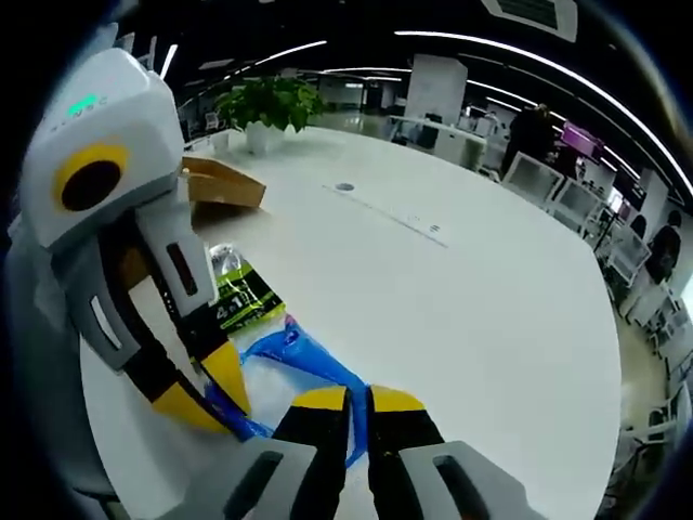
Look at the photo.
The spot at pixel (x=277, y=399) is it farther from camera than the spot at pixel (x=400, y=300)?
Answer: nope
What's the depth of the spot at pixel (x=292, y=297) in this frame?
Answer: 9.6 inches
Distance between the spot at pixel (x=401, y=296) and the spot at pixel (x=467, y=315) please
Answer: 3.3 inches
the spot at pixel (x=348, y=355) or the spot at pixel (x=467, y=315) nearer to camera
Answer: the spot at pixel (x=348, y=355)
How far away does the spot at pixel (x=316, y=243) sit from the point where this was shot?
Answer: 12.5 inches
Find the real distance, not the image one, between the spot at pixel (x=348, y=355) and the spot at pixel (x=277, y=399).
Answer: 3.0 inches
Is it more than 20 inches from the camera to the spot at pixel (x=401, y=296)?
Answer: nope
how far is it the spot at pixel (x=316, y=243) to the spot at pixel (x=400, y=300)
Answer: 5.6 inches
